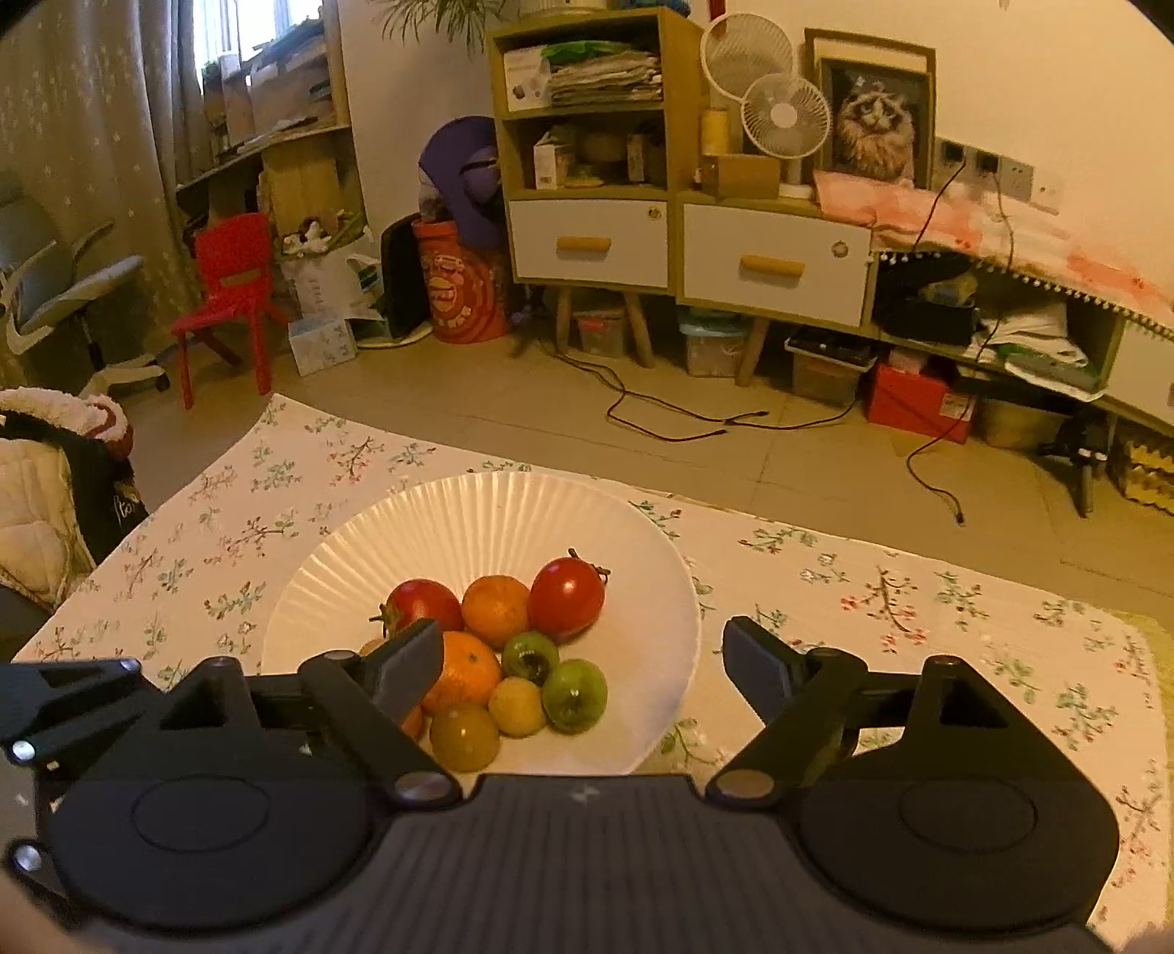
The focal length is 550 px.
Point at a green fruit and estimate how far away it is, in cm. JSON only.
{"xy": [577, 687], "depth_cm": 20.6}
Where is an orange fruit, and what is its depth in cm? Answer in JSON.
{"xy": [495, 601], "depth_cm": 25.7}
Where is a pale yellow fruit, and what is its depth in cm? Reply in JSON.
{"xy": [515, 704], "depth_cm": 21.4}
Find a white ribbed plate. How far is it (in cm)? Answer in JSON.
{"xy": [454, 531], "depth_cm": 31.0}
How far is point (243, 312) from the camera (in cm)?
125.9
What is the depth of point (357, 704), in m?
0.07
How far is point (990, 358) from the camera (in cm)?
78.1
